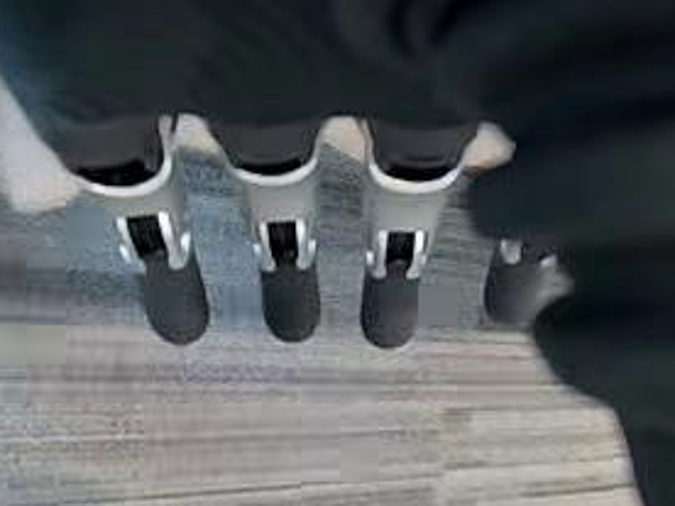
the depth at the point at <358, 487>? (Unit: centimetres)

65.6 cm.

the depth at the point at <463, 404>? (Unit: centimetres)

72.1 cm.

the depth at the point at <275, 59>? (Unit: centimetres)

8.5 cm.

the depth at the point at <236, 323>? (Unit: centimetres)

61.4 cm.

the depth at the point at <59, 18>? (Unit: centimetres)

8.2 cm.

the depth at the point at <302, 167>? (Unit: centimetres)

16.1 cm.

